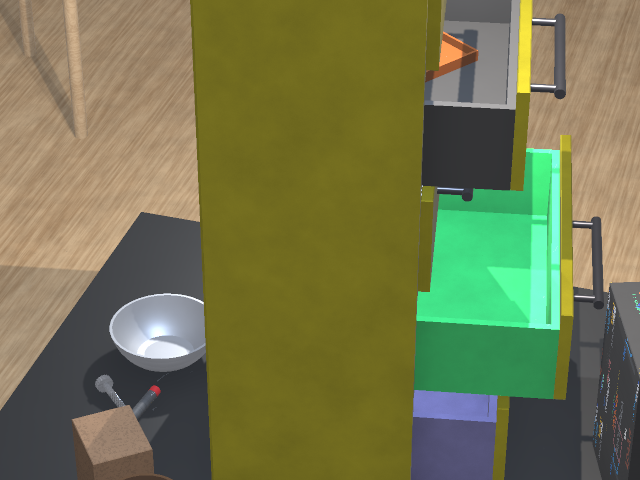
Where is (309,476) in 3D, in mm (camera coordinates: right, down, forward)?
(-11, 244, 1886)

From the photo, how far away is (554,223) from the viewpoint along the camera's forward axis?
1.929 m

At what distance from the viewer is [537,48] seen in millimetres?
4042

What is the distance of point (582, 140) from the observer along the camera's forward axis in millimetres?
3716

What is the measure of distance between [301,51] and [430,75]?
0.278 meters

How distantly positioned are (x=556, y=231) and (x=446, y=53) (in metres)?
0.219

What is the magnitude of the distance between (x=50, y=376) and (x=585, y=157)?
1825 millimetres

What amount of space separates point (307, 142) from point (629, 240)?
1.853 meters

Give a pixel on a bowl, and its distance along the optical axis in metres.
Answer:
[160, 331], 2.127 metres

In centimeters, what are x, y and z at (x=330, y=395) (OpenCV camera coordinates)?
(1.0, 15.5, 182.4)

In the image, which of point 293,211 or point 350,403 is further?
point 350,403

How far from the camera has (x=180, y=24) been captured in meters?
4.138

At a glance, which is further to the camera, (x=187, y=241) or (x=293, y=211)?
(x=187, y=241)

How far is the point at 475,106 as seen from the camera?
1649 millimetres

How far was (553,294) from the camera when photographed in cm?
182.4

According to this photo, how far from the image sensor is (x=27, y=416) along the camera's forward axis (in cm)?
201.2

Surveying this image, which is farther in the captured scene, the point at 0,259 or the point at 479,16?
the point at 0,259

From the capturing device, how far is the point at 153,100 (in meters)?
3.852
